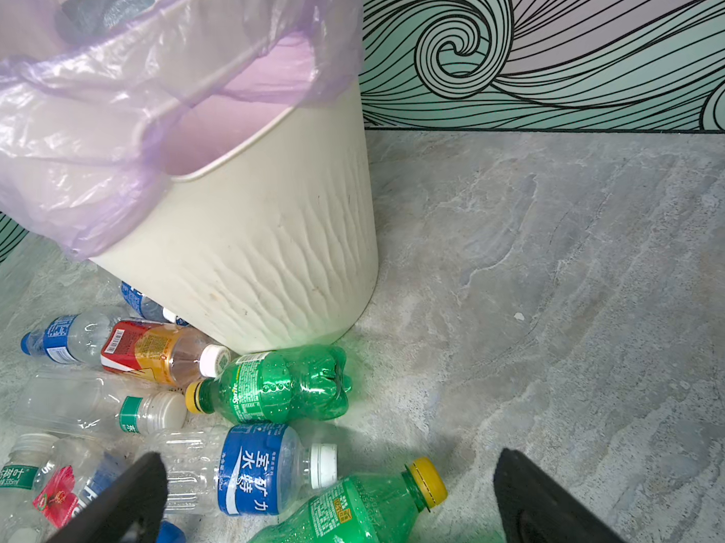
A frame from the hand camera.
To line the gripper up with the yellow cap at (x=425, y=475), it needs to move 2.8 inches to the right.
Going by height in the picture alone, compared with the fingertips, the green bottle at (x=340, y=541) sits lower.
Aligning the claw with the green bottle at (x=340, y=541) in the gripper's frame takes 0.4 inches to the right and 6.5 inches down.
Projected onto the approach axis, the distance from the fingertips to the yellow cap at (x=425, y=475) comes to 3.9 inches.
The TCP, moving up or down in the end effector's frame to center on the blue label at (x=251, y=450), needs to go 5.9 inches down.
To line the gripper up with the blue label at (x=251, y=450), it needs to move 2.3 inches to the left.
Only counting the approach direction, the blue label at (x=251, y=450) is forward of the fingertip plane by 4.8 inches.
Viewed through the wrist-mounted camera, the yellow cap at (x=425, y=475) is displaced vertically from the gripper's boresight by 5.8 inches down.
